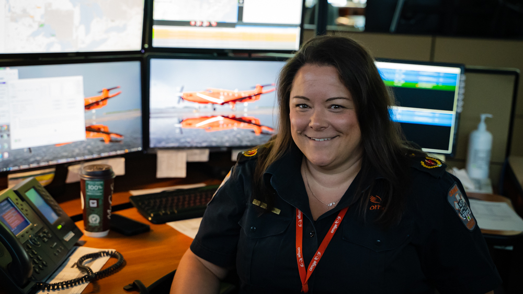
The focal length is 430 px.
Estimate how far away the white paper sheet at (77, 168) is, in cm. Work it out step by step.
Edge pixels: (67, 174), (124, 165)
Real span: about 20.7 cm
Span in pixels = sqrt((124 - 67)^2 + (174 - 165)^2) = 58 px
Distance from the camera = focal length * real span / span in pixels = 430 * 20.7 / 58 = 153.5 cm
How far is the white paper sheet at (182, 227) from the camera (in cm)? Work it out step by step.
Edge pixels: (166, 223), (202, 218)
Real span: about 10.9 cm
Span in pixels = sqrt((202 - 166)^2 + (223 - 218)^2) = 36 px
Distance from the camera = focal length * real span / span in pixels = 430 * 10.9 / 36 = 130.2 cm
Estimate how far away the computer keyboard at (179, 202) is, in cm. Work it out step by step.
Edge pixels: (129, 200), (218, 186)
Real span: about 29.1 cm
Span in pixels = sqrt((218 - 129)^2 + (200 - 186)^2) = 90 px
Distance from the camera = focal length * real span / span in pixels = 430 * 29.1 / 90 = 139.0 cm
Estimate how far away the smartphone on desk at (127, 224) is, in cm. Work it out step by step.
Edge pixels: (110, 216), (149, 230)
Real span: about 12.1 cm
Span in pixels = sqrt((149 - 110)^2 + (230 - 216)^2) = 41 px
Distance from the camera = focal length * real span / span in pixels = 430 * 12.1 / 41 = 126.9 cm
